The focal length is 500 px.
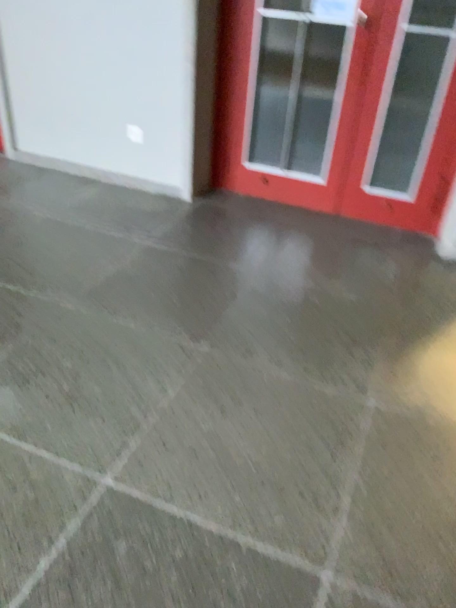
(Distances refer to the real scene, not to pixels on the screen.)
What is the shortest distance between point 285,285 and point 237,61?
1.50 m

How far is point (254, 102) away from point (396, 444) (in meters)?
2.27

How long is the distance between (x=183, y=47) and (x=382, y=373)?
206cm

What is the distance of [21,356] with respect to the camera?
6.30 ft

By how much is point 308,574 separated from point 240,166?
8.48 feet

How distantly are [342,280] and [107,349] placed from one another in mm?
1234

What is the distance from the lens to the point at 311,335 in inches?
84.7

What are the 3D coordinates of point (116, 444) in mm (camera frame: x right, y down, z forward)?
(-354, 469, 1609)

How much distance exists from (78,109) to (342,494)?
2875mm

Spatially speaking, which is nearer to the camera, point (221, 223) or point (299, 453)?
point (299, 453)

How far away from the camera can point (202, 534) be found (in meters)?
1.37

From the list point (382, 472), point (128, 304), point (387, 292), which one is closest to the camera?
point (382, 472)

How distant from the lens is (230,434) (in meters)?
1.68

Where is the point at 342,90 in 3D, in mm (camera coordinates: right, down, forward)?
(652, -1176, 2857)

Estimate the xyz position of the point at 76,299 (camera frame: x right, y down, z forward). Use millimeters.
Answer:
(-680, 8, 2264)

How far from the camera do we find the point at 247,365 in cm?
197

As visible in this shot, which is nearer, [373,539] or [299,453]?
[373,539]

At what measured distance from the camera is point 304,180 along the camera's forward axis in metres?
3.21

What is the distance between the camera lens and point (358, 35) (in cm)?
270

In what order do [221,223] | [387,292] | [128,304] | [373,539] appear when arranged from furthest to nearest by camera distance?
[221,223] > [387,292] > [128,304] > [373,539]

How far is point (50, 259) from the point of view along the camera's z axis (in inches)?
100

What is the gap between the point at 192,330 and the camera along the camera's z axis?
6.99 ft

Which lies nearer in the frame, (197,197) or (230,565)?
(230,565)
